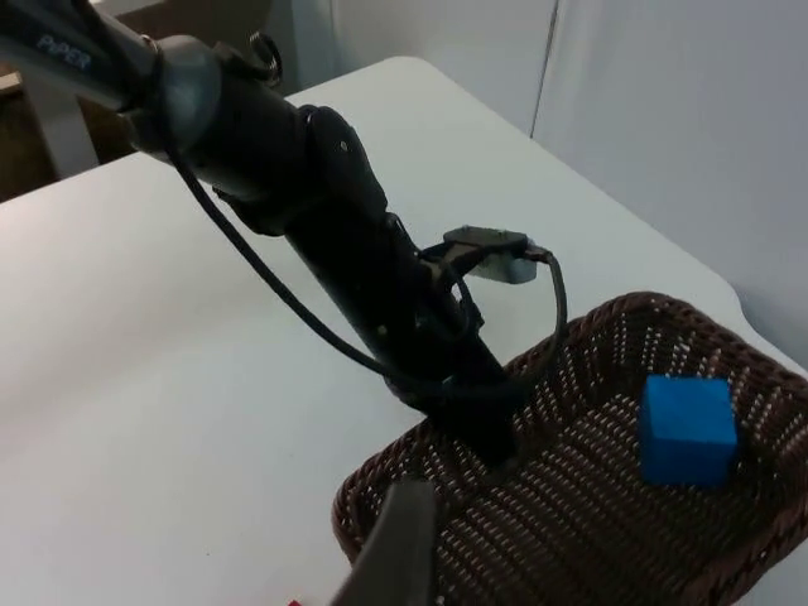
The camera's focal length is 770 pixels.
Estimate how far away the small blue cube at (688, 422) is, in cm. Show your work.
Actual size ~ 7.6 cm
Edge pixels: (685, 484), (691, 378)
Size in the image = sqrt((691 - 685)**2 + (484 - 378)**2) = 106 px
Depth = focal length * actual size / size in the image = 770 * 7.6 / 106 = 55.2 cm
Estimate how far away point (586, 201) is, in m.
0.774
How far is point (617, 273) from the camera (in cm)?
71.0
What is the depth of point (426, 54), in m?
0.923
